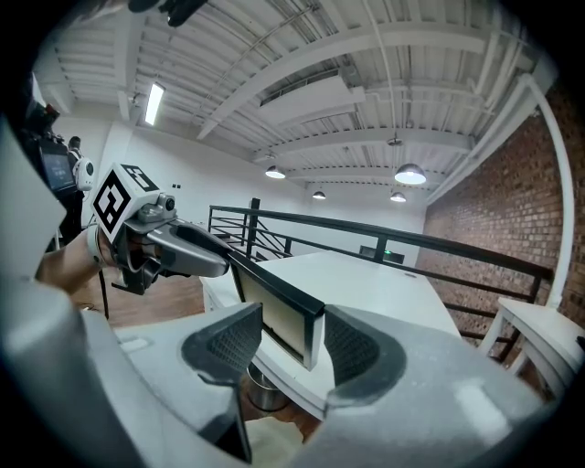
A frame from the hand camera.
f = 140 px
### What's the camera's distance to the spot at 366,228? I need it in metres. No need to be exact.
0.87 metres, roughly.

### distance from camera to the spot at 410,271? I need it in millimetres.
Looks like 688 millimetres.

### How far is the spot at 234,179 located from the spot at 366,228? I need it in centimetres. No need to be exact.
Estimated: 401 centimetres.

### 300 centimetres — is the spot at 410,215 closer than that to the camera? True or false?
false

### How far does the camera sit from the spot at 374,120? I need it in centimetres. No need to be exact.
It's roughly 191 centimetres from the lens.

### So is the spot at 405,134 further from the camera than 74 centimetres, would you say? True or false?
true

